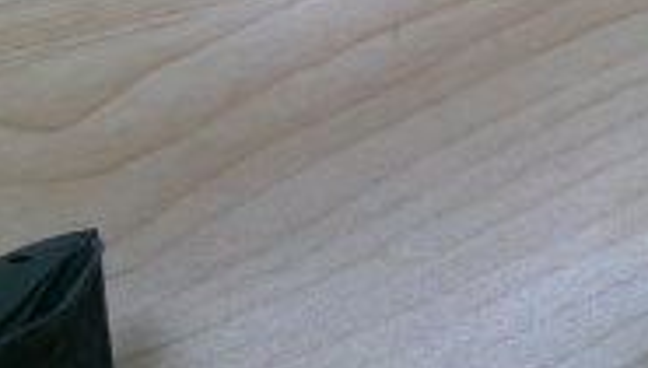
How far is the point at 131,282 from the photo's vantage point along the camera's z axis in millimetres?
107

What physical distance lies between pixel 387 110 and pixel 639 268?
4.5cm

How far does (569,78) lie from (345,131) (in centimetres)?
3.8

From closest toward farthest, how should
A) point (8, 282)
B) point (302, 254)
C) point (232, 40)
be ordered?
point (8, 282), point (302, 254), point (232, 40)

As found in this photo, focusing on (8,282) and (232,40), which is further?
(232,40)

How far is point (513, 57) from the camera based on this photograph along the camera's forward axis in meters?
0.127

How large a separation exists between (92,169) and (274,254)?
32 millimetres

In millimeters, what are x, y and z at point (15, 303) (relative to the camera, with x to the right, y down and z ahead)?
(-29, 11, 71)

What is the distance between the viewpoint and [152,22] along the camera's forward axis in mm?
133

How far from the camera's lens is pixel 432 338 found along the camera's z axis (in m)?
0.101

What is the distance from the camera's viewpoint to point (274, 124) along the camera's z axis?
12.0 cm

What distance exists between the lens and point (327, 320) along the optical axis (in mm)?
103

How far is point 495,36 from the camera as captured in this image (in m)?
0.129

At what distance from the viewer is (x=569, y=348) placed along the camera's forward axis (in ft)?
0.327

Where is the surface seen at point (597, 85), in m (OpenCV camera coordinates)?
(0.044, -0.016, 0.123)

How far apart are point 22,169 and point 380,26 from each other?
62mm

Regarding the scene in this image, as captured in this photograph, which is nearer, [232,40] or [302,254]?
[302,254]

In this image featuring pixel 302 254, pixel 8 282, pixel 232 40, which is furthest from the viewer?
pixel 232 40

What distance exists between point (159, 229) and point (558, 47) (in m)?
0.071

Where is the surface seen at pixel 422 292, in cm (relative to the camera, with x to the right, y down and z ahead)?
(1.4, 1.5, 10.5)

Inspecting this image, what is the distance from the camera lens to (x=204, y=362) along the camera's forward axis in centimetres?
10.0
